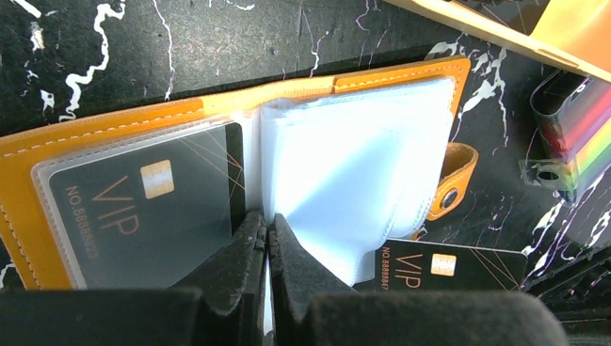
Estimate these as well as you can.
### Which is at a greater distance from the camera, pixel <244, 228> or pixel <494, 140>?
pixel <494, 140>

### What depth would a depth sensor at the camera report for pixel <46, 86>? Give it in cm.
~9.2 centimeters

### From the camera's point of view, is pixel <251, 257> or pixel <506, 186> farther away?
pixel <506, 186>

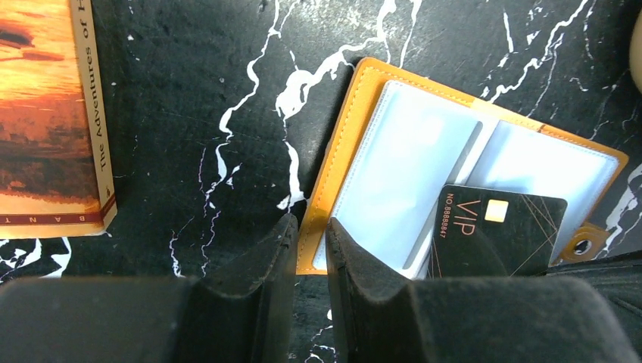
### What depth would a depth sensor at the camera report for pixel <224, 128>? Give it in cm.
~13.2 centimeters

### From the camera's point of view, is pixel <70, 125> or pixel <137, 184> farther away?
pixel <137, 184>

